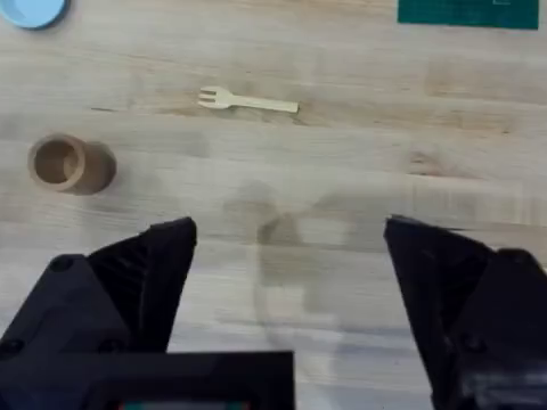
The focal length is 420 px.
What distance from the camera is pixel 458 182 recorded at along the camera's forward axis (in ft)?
1.533

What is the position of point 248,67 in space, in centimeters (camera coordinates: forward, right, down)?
(47.8, -2.8, -15.8)

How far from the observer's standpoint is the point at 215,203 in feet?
1.550

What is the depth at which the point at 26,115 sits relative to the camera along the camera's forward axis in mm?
481

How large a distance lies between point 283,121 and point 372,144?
0.344 ft

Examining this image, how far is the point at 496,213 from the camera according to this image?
46.5 centimetres

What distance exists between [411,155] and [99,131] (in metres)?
0.356

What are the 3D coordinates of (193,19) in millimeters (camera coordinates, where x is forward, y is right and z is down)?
(482, -93, -215)

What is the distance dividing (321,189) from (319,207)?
0.021 meters

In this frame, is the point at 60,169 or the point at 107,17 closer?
the point at 60,169

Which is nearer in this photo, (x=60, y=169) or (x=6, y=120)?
(x=60, y=169)

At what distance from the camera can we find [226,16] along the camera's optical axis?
0.482m

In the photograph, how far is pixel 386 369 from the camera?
0.460 meters

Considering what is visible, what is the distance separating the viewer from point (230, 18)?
0.482 m

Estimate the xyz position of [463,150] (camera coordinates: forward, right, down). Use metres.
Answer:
(0.469, 0.217, -0.062)

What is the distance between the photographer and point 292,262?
0.468m

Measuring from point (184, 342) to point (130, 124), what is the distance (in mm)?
252

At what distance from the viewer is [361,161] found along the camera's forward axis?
0.471 metres

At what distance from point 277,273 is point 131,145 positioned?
220 millimetres
